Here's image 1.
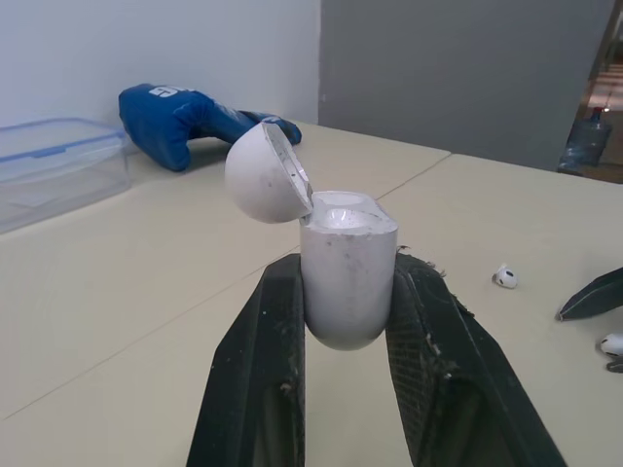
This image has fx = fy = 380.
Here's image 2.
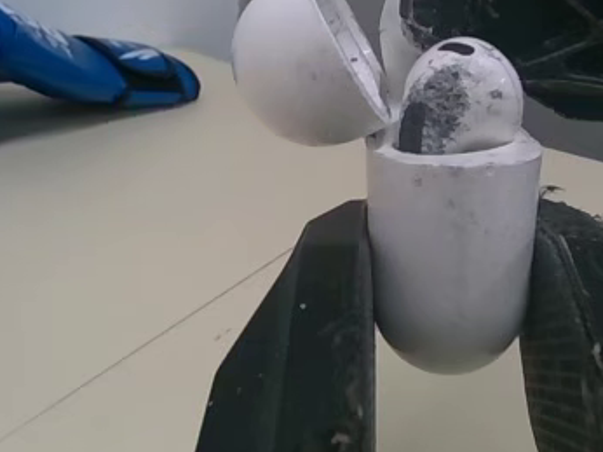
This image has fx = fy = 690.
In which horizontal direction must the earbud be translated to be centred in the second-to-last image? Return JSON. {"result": "left"}
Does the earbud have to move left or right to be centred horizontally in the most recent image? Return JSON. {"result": "left"}
